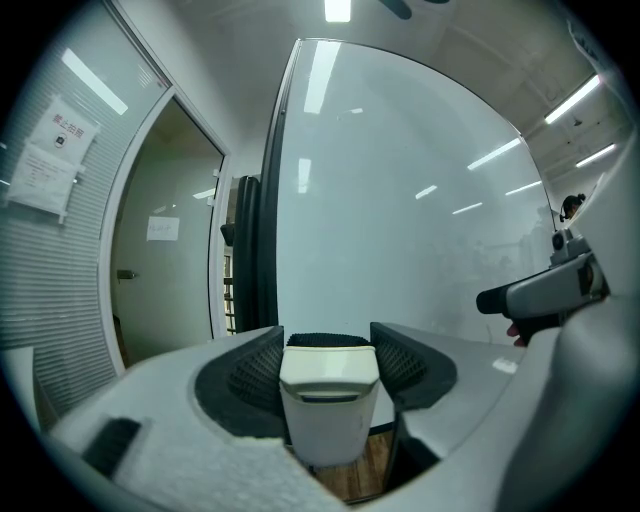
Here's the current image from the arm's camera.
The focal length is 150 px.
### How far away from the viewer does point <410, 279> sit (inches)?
5.9 in

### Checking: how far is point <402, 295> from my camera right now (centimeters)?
14.8 cm

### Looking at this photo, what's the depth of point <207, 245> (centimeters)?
123.6 cm

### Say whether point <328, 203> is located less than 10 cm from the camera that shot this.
no

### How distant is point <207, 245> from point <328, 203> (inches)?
60.6 in

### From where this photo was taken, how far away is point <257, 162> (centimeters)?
145.3 cm

